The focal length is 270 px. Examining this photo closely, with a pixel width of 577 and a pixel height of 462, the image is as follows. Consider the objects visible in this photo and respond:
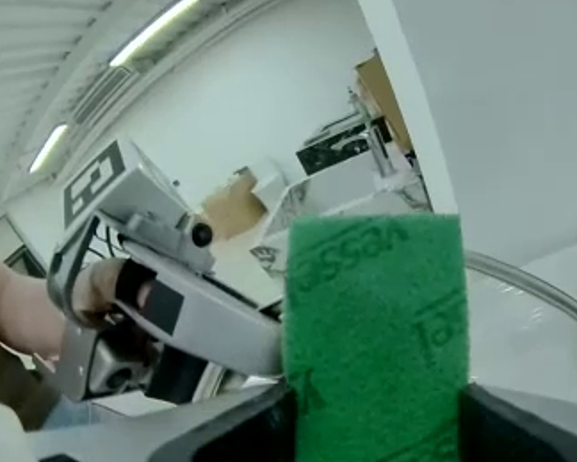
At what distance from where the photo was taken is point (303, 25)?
104.07 inches

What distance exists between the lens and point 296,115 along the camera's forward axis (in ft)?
9.95

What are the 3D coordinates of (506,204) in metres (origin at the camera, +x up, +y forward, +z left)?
(0.035, 0.225, -0.229)

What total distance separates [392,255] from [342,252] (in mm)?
20

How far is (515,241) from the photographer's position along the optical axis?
0.24 meters

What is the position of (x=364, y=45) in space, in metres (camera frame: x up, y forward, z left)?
(1.990, 2.515, -0.677)

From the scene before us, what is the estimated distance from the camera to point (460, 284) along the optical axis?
8.7cm

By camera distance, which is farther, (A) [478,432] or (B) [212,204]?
(B) [212,204]

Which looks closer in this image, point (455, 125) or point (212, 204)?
point (455, 125)

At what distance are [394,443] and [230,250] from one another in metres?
3.40

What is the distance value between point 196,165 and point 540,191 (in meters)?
3.79

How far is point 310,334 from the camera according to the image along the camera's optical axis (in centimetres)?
10.0

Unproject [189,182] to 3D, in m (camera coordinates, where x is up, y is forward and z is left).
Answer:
(0.645, 3.747, 1.342)

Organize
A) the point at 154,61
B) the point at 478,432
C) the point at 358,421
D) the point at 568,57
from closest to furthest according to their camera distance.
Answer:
the point at 478,432 < the point at 358,421 < the point at 568,57 < the point at 154,61

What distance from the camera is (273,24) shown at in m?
2.74

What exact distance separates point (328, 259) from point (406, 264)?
0.03 m

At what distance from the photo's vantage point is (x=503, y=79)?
17.5 cm

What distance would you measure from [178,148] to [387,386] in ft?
12.86

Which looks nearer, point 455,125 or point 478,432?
point 478,432

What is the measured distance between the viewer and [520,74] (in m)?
0.17

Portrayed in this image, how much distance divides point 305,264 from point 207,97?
361.2cm

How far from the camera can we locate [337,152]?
1288mm

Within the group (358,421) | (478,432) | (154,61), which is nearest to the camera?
(478,432)
